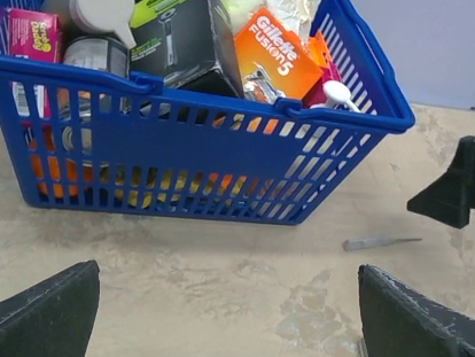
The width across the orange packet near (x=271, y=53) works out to 6.7cm.
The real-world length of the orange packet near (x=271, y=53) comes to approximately 9.7cm.
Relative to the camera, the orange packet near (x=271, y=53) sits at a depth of 48.6cm.
